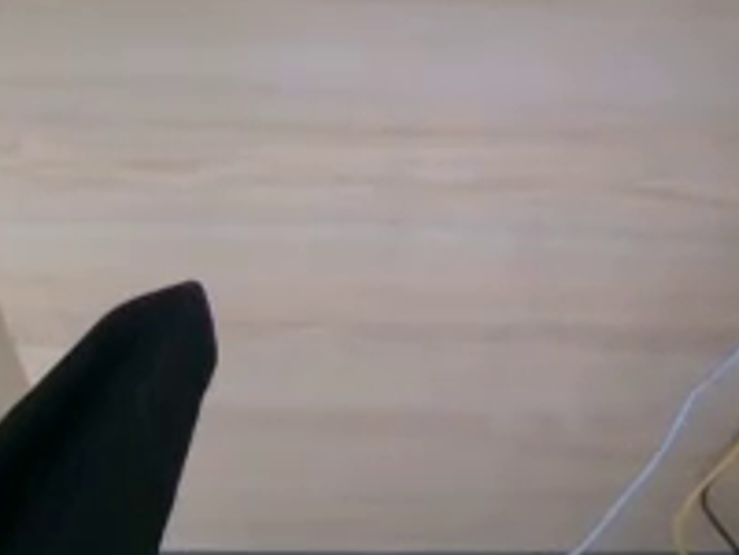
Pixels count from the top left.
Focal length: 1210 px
<question>I need to know which is nearer the camera, the point at (x=175, y=175) or the point at (x=275, y=471).</question>
<answer>The point at (x=175, y=175)</answer>
<question>Check: the point at (x=463, y=5) nearer than 2000 mm to camera? (yes/no)</question>
<answer>Yes</answer>
<question>What is the Euclidean distance between the point at (x=689, y=401) and the point at (x=175, y=175)? Roughly is fine.</question>
<answer>483 mm</answer>
<question>distance from camera to the point at (x=689, y=401)? Roughly is fine.</question>
<answer>1094 mm</answer>
